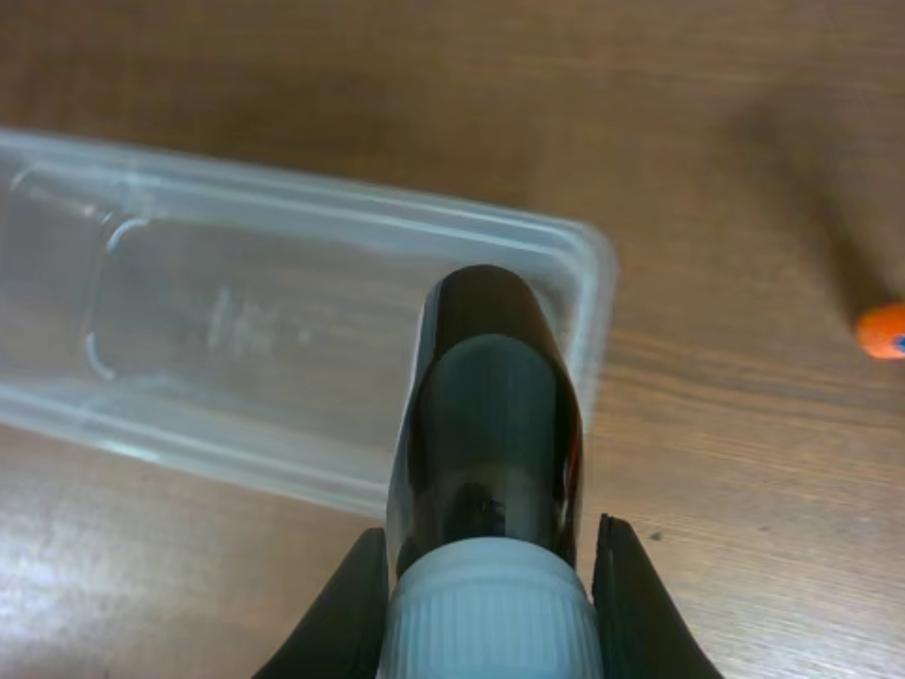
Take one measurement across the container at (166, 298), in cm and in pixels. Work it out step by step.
Physical size ≈ 18.7 cm
Edge pixels: (227, 479), (281, 172)
Apparent size = √((281 − 227)² + (479 − 172)²) = 312 px
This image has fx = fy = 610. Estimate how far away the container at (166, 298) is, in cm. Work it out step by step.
Depth = focal length × physical size / apparent size = 610 × 18.7 / 312 = 36.6 cm
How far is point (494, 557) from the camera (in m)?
0.075
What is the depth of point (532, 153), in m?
0.348
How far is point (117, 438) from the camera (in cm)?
37.6
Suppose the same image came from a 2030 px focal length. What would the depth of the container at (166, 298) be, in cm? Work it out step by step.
Depth = focal length × physical size / apparent size = 2030 × 18.7 / 312 = 121.7 cm
